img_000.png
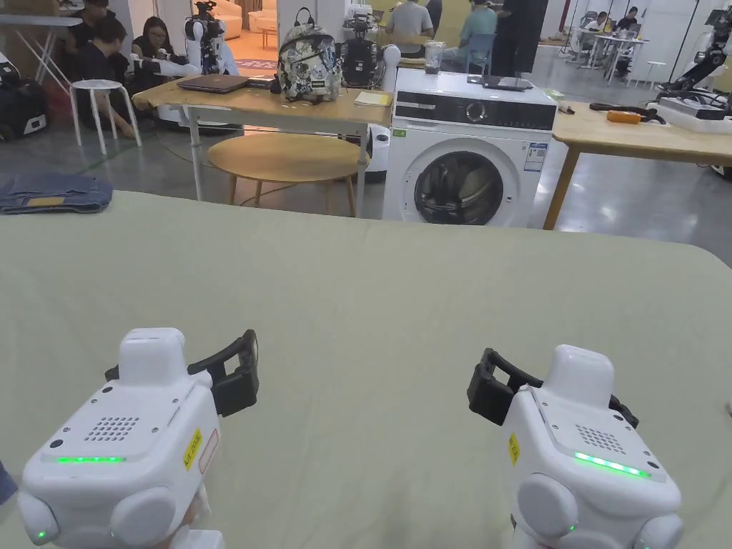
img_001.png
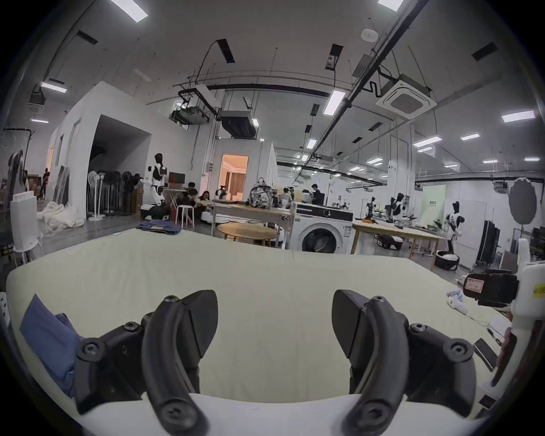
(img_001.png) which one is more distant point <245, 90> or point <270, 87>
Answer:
point <245, 90>
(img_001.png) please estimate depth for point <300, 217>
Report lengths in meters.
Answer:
~1.46 m
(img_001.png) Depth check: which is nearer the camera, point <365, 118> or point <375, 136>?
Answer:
point <365, 118>
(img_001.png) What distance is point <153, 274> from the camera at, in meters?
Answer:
~0.43 m
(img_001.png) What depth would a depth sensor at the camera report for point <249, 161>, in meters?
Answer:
~6.17 m
